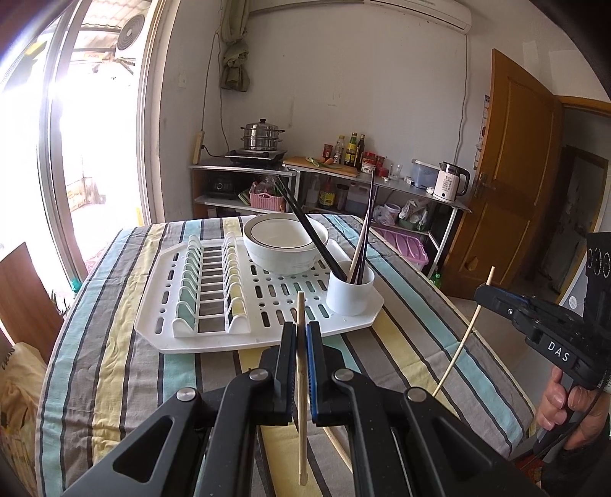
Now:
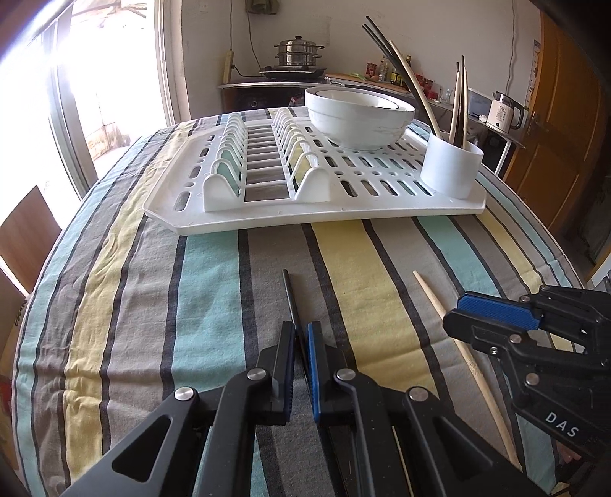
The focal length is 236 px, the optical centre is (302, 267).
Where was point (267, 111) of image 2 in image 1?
[222, 223]
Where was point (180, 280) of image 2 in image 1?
[163, 380]
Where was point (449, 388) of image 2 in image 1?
[311, 447]
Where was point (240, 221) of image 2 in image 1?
[195, 349]
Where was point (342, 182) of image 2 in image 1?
[262, 313]
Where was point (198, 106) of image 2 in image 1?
[170, 184]
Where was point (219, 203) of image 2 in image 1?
[182, 334]
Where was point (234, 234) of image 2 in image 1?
[192, 355]
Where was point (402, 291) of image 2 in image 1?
hidden
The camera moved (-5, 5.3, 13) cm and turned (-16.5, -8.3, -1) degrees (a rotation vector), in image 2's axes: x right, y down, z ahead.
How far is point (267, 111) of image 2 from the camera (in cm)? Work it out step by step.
Match in image 1: (222, 223)
Lens distortion: too large to triangulate
Depth ≈ 42.4 cm
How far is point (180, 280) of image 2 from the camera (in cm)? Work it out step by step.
Match in image 1: (163, 380)
Lens distortion: too large to triangulate
Depth ≈ 15.0 cm
